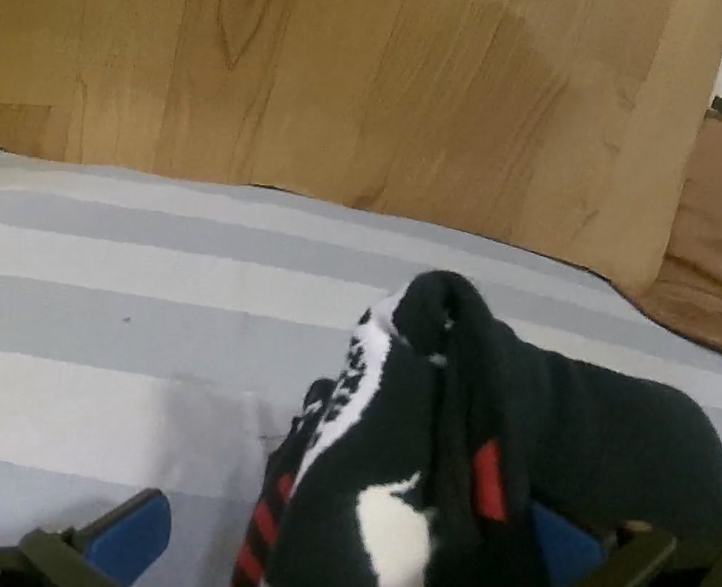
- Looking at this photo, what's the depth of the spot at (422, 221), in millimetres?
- 522 millimetres from the camera.
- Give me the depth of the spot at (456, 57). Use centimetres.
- The depth is 45.1 centimetres.
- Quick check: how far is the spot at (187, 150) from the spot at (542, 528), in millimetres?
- ~438 millimetres
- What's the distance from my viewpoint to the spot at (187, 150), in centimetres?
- The depth is 45.2 centimetres.
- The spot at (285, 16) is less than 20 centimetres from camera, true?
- Nope
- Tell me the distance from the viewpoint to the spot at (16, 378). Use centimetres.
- 18.5 centimetres from the camera.
